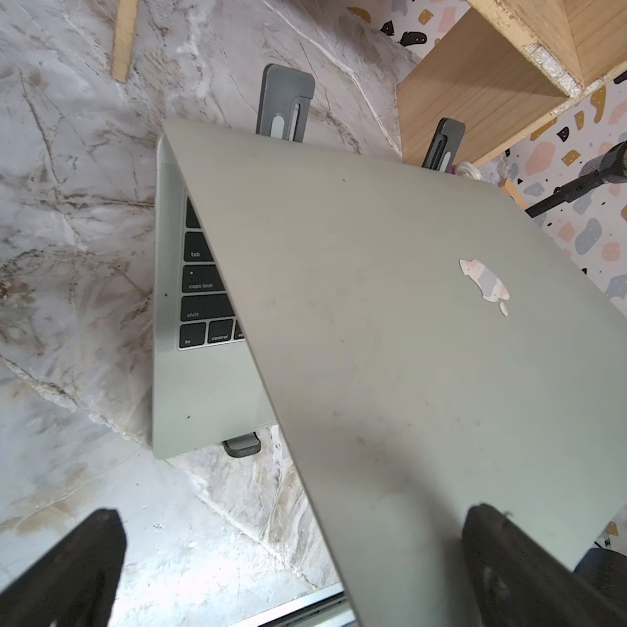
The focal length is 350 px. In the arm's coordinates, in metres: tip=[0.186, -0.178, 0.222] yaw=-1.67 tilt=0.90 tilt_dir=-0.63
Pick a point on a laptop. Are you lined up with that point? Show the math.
Laptop: pixel (465, 382)
Where the gripper would land if lowered straight down: (297, 526)
Gap right in the image ≈ 0.082 m
Gap up in the image ≈ 0.041 m
Image right, in the arm's axes = (cos(yaw), sin(yaw)) = (cos(-1.67), sin(-1.67)) = (-0.099, -0.995)
Image up, in the arm's axes = (-sin(yaw), cos(yaw)) = (0.995, -0.099)
Move = gap right × image right + gap up × image up = 0.082 × (-0.099, -0.995) + 0.041 × (0.995, -0.099) = (0.033, -0.086) m
Target = tip + move = (0.186, -0.178) + (0.033, -0.086) = (0.219, -0.264) m
Length of the move = √(0.033² + (-0.086)²) = 0.092 m
Lined up (within 0.02 m)? 0.092 ≥ 0.02, so no
